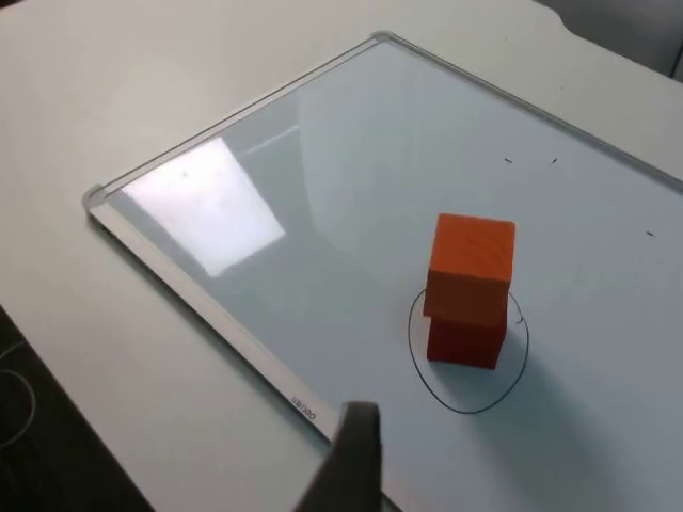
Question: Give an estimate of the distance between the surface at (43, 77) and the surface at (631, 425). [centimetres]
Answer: About 65.3 cm

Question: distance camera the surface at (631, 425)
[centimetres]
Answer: About 43.2 cm

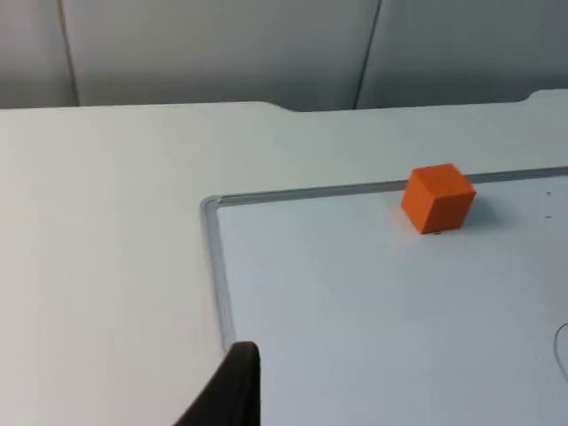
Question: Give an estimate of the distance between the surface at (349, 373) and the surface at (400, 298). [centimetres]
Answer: About 9.6 cm

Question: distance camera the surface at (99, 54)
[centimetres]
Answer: About 70.4 cm

